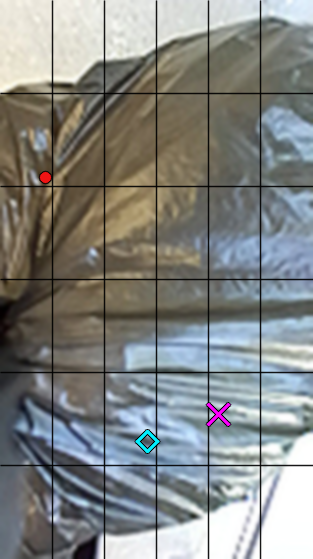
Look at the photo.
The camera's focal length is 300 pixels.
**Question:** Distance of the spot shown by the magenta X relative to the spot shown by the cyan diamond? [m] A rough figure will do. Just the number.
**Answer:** 0.03

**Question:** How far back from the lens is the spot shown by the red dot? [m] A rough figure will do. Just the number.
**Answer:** 0.15

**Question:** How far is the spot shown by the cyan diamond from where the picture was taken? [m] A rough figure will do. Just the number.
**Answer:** 0.13

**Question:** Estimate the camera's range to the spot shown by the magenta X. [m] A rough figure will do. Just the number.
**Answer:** 0.13

